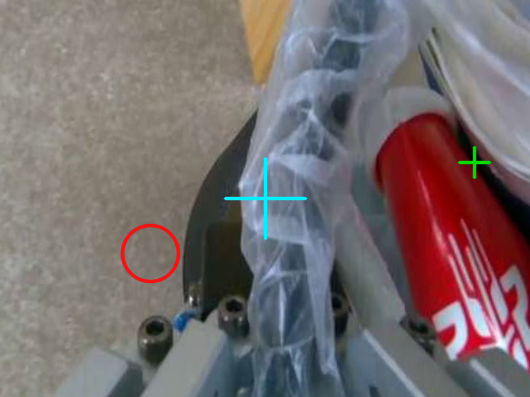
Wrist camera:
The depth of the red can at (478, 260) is 175 mm.
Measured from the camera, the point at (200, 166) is 431 mm away.
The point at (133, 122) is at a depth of 415 mm.
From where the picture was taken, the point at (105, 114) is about 406 mm away.
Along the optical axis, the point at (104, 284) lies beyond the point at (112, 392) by 295 mm.
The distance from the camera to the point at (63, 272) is 359 mm.
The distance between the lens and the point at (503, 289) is 170 mm.
